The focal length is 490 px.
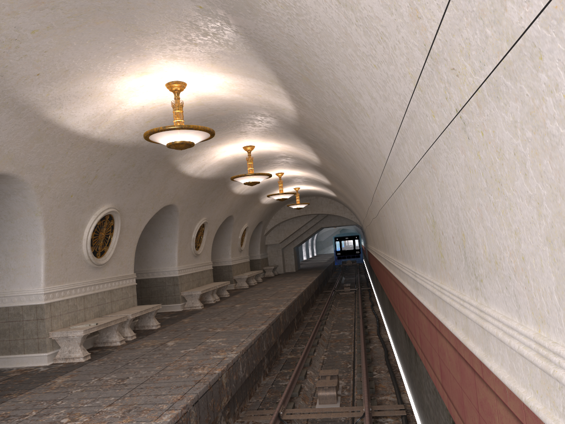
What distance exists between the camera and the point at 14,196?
7350 millimetres

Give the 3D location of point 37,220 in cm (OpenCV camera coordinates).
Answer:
(-384, 13, 769)

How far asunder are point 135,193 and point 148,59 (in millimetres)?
4681

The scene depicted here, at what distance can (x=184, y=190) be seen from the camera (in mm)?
12597

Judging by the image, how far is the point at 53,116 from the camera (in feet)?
21.4

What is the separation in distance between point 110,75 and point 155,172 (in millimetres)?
4220

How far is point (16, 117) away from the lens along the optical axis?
6.05m

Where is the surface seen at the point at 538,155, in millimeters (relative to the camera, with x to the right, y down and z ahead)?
(626, -137, 1195)

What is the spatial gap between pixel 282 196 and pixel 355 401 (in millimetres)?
9122

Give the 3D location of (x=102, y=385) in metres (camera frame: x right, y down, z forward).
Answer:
(-2.29, 2.21, 6.22)

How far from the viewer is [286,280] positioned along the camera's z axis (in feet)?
71.2

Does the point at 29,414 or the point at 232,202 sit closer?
the point at 29,414

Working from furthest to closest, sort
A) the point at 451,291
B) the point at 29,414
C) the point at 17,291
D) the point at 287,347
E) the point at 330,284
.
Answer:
the point at 330,284
the point at 287,347
the point at 17,291
the point at 29,414
the point at 451,291

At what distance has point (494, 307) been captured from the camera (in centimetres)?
195

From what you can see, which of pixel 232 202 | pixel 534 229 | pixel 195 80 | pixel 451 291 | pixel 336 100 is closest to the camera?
pixel 534 229

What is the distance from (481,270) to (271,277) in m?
23.2

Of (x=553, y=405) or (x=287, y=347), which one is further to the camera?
(x=287, y=347)

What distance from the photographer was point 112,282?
10.1 meters

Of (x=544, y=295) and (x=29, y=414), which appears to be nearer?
(x=544, y=295)

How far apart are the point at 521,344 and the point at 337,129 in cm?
480

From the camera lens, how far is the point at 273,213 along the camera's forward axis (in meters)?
25.7

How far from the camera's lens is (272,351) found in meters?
10.9

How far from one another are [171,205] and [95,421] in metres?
8.06
